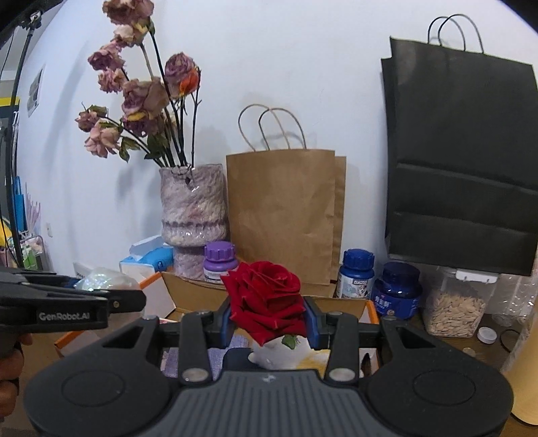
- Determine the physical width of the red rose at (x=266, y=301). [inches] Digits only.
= 1.4
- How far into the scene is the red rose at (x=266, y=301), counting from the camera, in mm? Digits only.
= 117
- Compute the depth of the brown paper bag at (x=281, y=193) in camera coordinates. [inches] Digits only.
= 15.3
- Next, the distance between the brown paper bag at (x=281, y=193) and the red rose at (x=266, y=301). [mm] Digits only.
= 292
